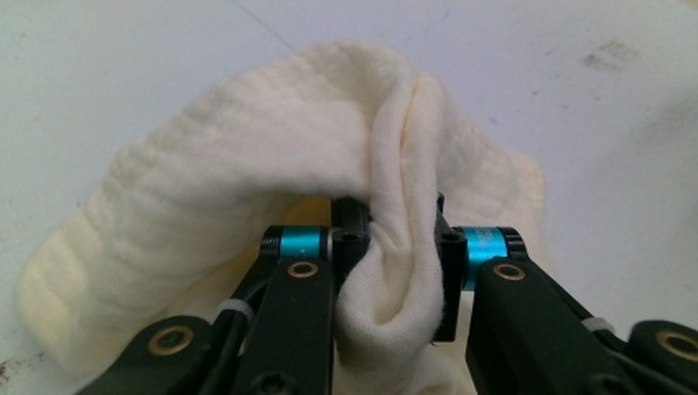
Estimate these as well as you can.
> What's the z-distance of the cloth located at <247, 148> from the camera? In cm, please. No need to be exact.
roughly 11 centimeters
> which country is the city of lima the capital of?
lima is the capital of peru.
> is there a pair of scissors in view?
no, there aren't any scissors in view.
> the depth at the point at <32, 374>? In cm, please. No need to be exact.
roughly 9 centimeters
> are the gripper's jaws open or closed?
closed on something
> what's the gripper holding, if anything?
a cream-coloured cloth
